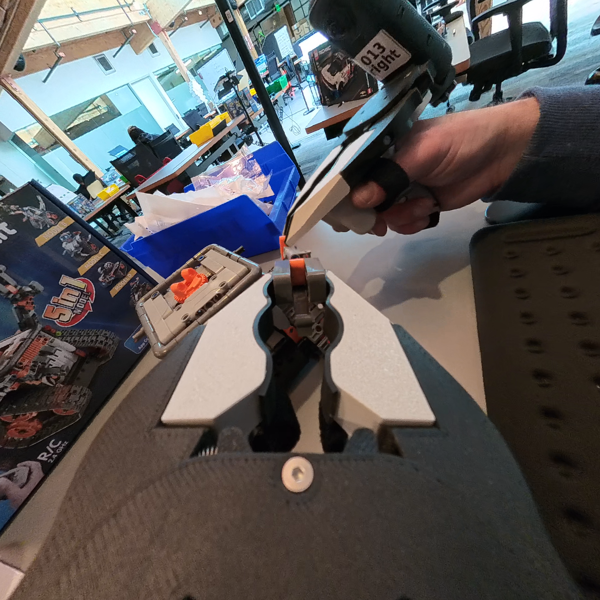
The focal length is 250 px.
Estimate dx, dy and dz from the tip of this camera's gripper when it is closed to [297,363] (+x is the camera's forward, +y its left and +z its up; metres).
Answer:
(0.074, 0.003, -0.072)

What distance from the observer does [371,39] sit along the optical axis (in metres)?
0.183

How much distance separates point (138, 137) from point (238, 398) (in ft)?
14.932

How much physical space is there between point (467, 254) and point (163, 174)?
96.36 inches

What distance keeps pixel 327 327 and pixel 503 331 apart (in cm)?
14.1

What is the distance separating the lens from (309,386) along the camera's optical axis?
22.5cm

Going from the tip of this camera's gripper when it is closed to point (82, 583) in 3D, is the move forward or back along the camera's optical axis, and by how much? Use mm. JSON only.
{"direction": "back", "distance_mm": 114}

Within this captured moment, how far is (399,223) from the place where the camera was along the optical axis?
0.228 metres

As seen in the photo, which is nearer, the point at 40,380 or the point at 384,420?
the point at 384,420

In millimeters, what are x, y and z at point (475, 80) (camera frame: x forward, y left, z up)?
(1461, -1020, 1274)

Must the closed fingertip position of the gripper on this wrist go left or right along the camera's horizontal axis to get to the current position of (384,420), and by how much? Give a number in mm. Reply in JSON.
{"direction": "right", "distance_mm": 21}

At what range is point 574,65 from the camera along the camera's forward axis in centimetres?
187.2

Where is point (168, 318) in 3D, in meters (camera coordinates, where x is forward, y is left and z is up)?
(0.170, 0.089, -0.013)

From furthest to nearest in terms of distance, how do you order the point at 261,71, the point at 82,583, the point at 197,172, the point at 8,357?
the point at 261,71
the point at 197,172
the point at 8,357
the point at 82,583

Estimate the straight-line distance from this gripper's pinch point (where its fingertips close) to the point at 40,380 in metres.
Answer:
0.340

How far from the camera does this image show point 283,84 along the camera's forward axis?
3.288 m

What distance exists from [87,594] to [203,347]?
54mm

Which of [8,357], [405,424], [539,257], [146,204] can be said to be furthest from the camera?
[146,204]

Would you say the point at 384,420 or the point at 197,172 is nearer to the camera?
the point at 384,420

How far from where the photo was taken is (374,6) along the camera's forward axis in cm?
16.4

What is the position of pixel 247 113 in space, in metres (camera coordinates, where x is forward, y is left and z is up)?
(2.530, 0.529, 1.870)

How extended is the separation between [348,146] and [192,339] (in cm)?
19.4

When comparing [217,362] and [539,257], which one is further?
[539,257]

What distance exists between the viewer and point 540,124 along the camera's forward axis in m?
0.171

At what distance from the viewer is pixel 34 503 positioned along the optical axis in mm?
273

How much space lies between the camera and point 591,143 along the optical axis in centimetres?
16.8

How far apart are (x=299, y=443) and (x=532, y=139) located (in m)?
0.276
